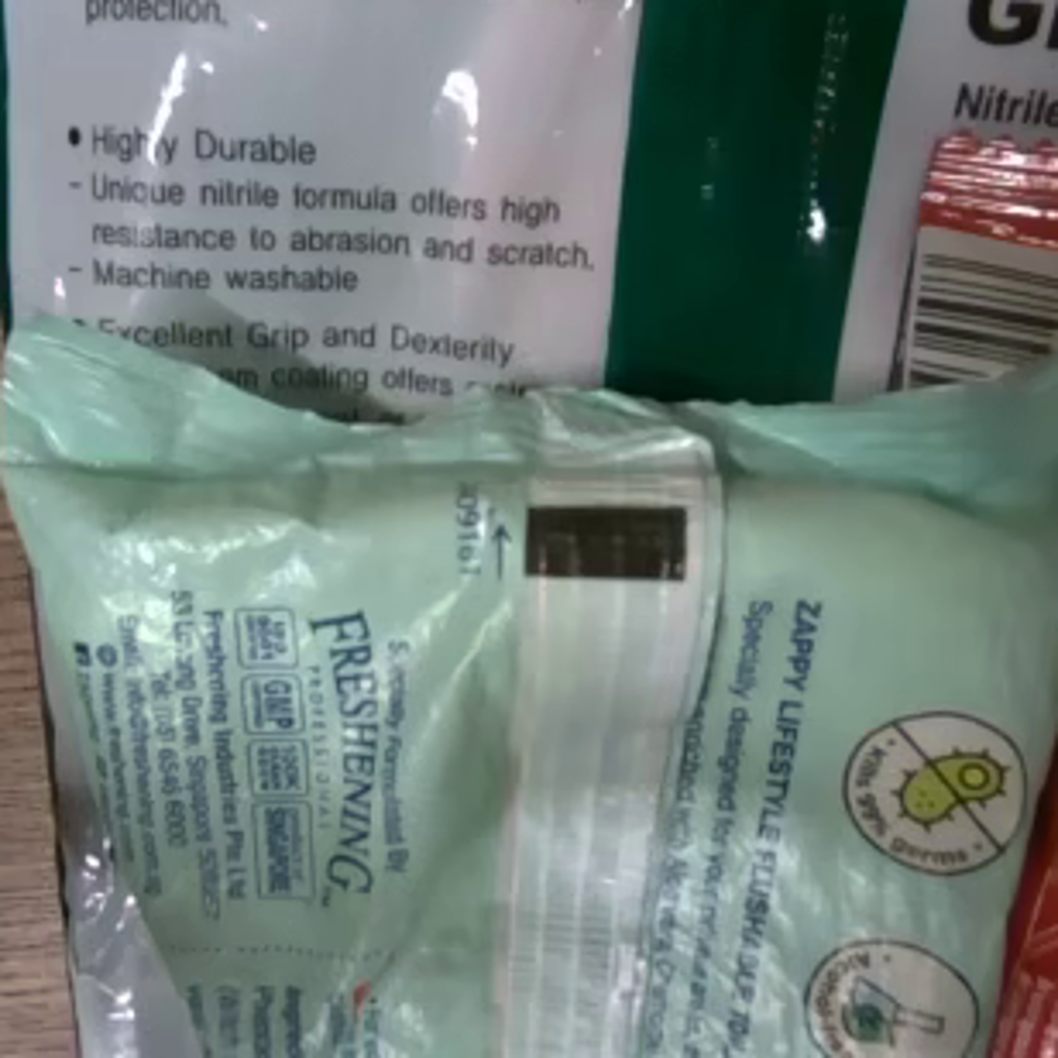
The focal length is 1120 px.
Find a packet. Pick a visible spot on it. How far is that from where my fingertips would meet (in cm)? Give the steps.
Where the fingertips would meet: at (526, 920), depth ~ 9.5 cm
Packet: at (503, 894), depth ~ 8.6 cm
Ahead = object depth - fingertip depth = 8.6 - 9.5 = -0.9 cm
Right of the fingertips ~ -0.2 cm
Down from the fingertips ~ -0.5 cm
Total distance = sqrt(ahead**2 + right**2 + down**2) = sqrt((-0.9)**2 + (-0.2)**2 + (-0.5)**2) = 1.0 cm
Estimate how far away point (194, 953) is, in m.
0.085
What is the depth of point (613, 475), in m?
0.079
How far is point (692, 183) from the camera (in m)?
0.089
